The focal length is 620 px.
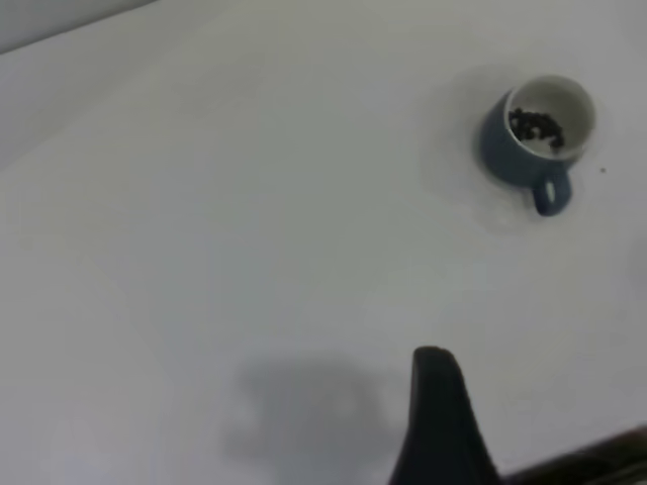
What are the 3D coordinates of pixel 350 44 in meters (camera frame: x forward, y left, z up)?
(0.644, -0.021, 0.213)

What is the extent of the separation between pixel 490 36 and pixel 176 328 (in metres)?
0.433

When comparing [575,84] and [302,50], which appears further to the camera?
[302,50]

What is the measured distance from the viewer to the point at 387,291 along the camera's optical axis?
0.599 meters

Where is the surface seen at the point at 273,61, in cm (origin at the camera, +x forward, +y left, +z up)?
(64.2, 5.9, 19.5)

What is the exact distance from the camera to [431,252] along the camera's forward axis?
0.605 m

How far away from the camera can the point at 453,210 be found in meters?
0.613

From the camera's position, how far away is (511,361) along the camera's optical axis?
586 millimetres

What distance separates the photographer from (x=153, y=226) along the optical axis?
61.1cm

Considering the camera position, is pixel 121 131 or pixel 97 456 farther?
pixel 121 131

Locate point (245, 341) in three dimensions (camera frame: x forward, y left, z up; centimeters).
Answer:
(59.1, 8.1, -8.7)

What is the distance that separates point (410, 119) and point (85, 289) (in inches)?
14.24

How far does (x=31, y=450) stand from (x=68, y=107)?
0.335 m

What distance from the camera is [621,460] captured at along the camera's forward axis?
56.9 centimetres

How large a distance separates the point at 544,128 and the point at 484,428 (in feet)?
0.935

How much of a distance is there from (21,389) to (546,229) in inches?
20.54

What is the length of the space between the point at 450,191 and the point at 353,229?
10.4cm

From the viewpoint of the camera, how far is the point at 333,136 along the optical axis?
627mm

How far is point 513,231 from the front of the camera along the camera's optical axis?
0.608m

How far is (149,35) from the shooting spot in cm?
64.8
